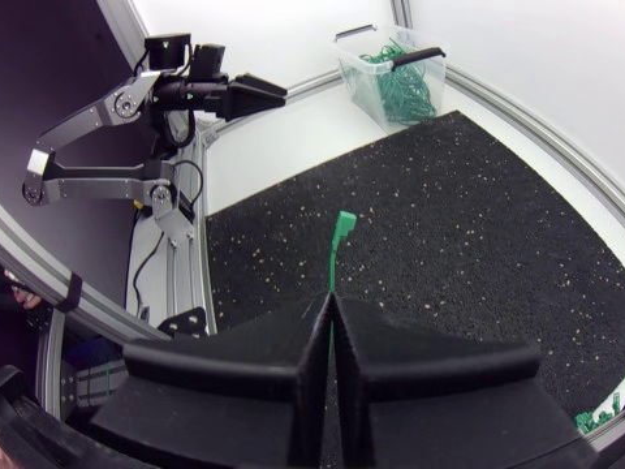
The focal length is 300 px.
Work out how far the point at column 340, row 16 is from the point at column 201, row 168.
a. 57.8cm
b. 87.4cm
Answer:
a.
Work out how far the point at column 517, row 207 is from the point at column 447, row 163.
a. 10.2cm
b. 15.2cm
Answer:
b.
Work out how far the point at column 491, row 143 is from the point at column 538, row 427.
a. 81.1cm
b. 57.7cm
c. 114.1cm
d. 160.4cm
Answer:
b.
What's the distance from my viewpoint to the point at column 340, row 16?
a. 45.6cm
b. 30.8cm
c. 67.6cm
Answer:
c.
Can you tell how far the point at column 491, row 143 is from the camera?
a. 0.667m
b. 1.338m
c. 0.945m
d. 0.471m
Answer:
d.
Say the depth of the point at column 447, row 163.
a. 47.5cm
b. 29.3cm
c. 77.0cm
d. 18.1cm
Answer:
a.
